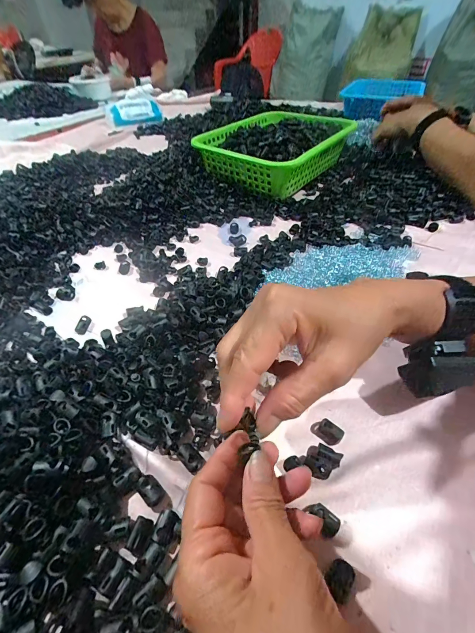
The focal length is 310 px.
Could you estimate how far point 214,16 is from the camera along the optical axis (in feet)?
7.060

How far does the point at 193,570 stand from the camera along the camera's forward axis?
147 mm

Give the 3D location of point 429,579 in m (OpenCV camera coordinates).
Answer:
(0.119, 0.163, 0.195)

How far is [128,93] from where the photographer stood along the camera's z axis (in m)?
1.234

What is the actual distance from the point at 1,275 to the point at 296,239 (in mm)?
388

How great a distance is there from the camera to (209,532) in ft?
0.525

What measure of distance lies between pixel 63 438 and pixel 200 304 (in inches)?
6.72

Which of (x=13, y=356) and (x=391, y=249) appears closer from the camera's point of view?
(x=13, y=356)

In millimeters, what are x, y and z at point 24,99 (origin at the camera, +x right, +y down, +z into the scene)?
(-693, -707, 1025)

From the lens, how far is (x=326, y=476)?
0.773 feet

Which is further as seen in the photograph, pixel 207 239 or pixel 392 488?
pixel 207 239

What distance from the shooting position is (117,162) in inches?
27.25

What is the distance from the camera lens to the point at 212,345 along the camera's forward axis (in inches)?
12.72

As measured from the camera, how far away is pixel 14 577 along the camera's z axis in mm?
189

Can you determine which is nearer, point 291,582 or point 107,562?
point 291,582

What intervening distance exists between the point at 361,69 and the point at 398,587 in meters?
2.341

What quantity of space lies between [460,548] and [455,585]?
0.072 feet

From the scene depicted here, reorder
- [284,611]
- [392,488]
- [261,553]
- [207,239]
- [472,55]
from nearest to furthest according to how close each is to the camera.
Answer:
1. [284,611]
2. [261,553]
3. [392,488]
4. [207,239]
5. [472,55]

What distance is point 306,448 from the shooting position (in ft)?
0.847

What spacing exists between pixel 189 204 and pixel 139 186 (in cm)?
9.2

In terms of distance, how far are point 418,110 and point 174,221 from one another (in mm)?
498

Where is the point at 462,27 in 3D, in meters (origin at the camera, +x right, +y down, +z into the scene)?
(1.154, -1.482, 1.608)

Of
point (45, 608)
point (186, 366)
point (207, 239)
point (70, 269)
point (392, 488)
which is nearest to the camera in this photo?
point (45, 608)
